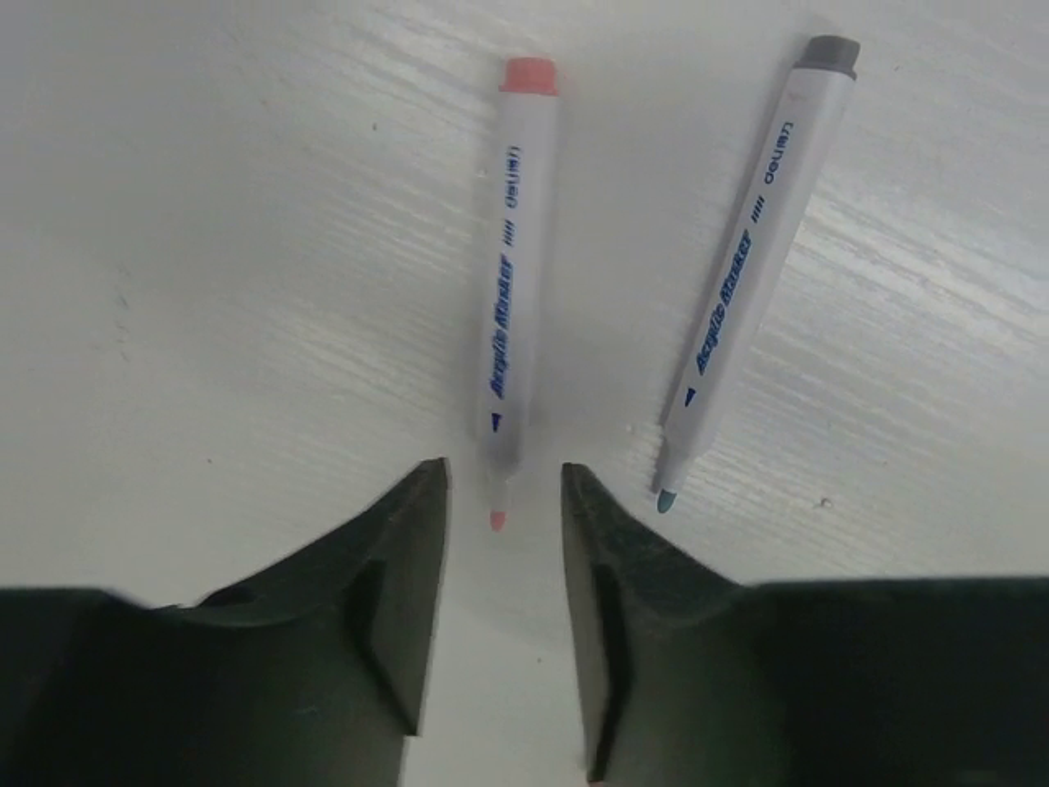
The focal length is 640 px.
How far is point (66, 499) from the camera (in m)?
0.182
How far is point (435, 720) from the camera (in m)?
0.205
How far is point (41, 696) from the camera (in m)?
0.049
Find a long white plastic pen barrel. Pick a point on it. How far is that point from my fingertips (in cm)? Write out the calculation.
Where the fingertips would meet: pixel (503, 472), depth ≈ 14.9 cm
Long white plastic pen barrel: pixel (817, 90), depth ≈ 12.7 cm
Ahead = object depth - fingertip depth = 12.7 - 14.9 = -2.2 cm
Right of the fingertips ≈ 6.3 cm
Down from the fingertips ≈ -7.9 cm
Straight-line distance = √(ahead² + right² + down²) = √((-2.2)² + 6.3² + (-7.9)²) = 10.3 cm
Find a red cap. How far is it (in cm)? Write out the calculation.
Pixel: (530, 74)
Edge pixels: (505, 76), (554, 76)
Apparent size = 554 - 505 = 49 px
True size ≈ 1.0 cm
Depth = focal length × true size / apparent size = 640 × 1.0 / 49 = 13.1 cm
